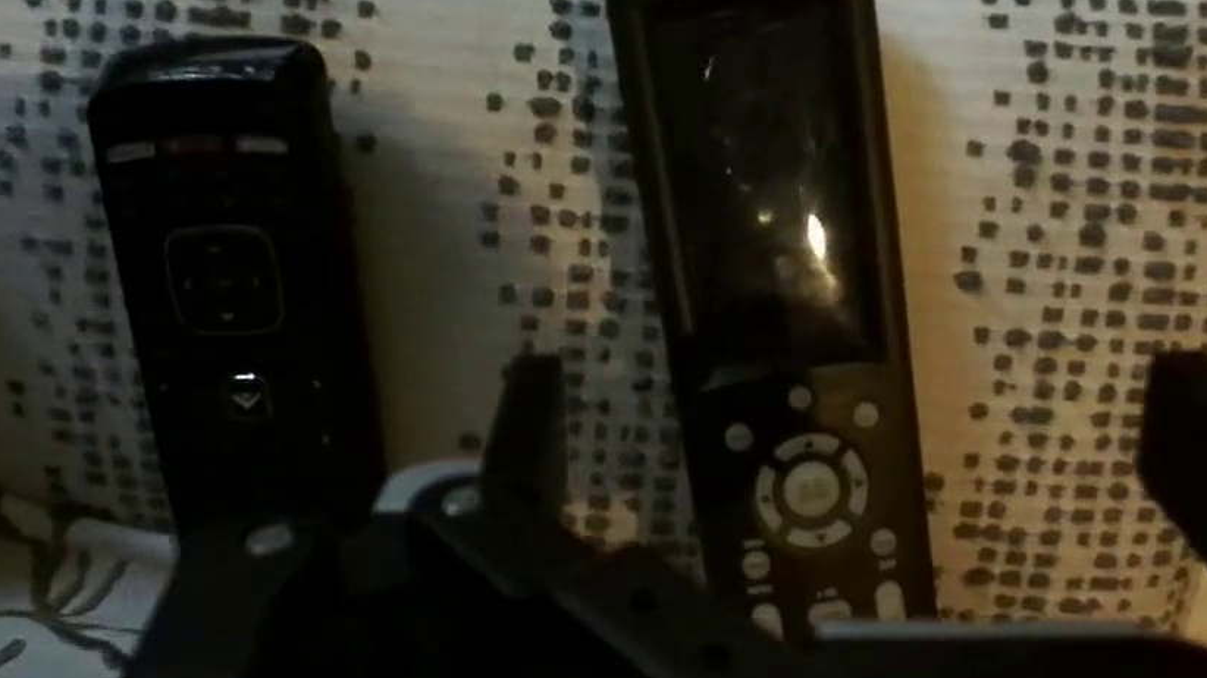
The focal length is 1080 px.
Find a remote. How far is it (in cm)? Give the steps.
Pixel: (745, 35)
Opposite edges: (658, 307), (901, 281)
Size in pixels = sqrt((901 - 658)**2 + (307 - 281)**2) = 244 px
Actual size ~ 5.6 cm
Depth = focal length * actual size / size in pixels = 1080 * 5.6 / 244 = 24.8 cm
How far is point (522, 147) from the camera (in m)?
0.264
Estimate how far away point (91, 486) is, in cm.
29.3
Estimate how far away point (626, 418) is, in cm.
27.4
